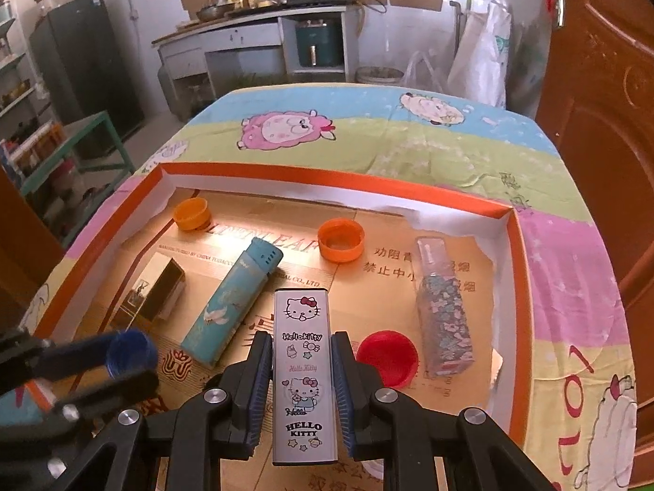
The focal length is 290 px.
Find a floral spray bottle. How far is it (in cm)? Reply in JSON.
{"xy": [443, 315], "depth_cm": 13.1}
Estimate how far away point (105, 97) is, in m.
1.739
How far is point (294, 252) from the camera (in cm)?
19.2
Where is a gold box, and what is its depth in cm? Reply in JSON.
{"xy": [158, 291], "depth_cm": 16.9}
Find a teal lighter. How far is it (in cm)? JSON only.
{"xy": [234, 305], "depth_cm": 15.8}
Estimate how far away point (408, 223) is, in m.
0.196
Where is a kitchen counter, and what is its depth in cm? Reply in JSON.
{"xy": [262, 32], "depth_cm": 113.6}
